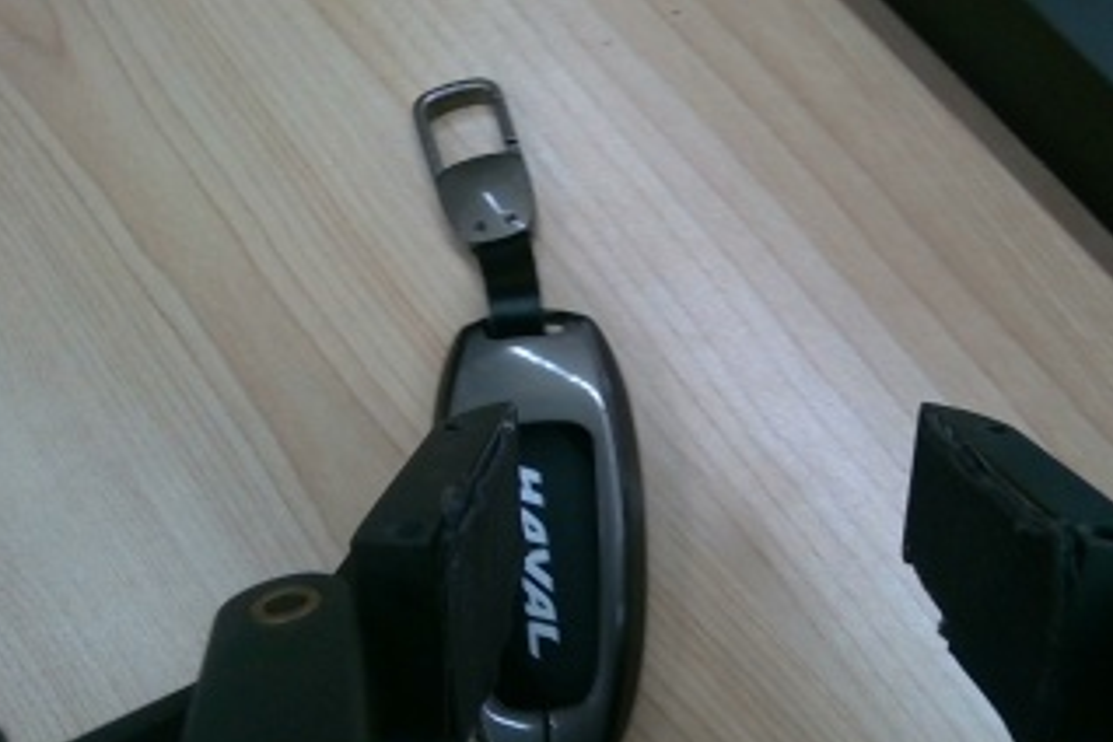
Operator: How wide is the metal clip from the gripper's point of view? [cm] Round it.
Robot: 2 cm
